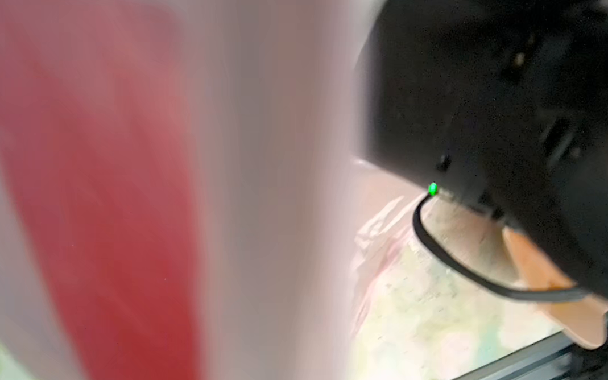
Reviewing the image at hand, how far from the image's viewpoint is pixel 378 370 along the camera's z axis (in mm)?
334

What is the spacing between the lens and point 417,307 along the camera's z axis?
1.131 feet

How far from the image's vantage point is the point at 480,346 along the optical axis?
39.2cm

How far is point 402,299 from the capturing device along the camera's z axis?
336 mm

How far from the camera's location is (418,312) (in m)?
0.346

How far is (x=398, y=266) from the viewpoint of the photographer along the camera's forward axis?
327 mm

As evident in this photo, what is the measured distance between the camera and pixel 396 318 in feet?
1.101

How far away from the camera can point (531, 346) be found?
0.430 m
